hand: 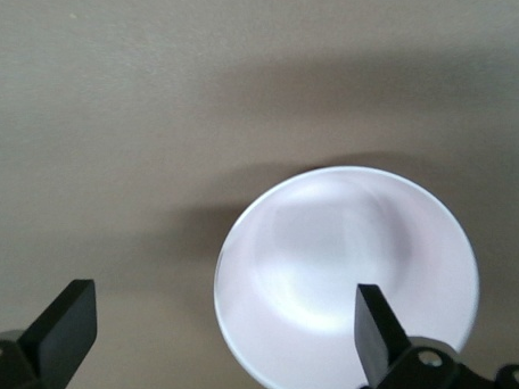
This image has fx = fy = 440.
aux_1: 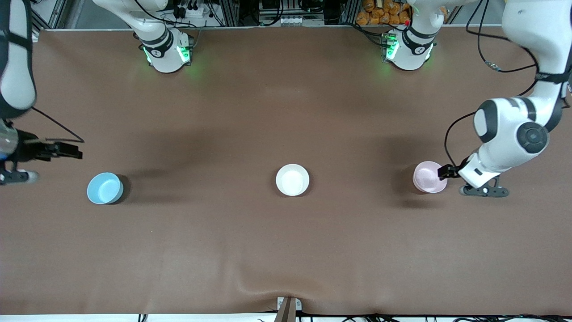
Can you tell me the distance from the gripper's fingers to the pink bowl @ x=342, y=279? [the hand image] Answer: That's about 9.7 cm.
